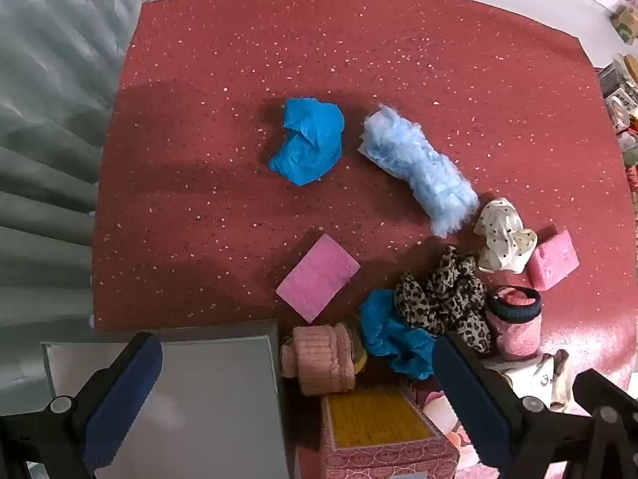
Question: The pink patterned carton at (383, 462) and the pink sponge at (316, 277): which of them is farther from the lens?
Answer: pink sponge

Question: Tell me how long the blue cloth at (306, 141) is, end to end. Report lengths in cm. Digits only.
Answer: 7.4

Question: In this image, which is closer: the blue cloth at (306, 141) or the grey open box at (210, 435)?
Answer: grey open box

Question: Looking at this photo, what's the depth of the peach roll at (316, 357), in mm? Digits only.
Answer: 241

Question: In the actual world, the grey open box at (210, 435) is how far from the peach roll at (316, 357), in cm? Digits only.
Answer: 10.1

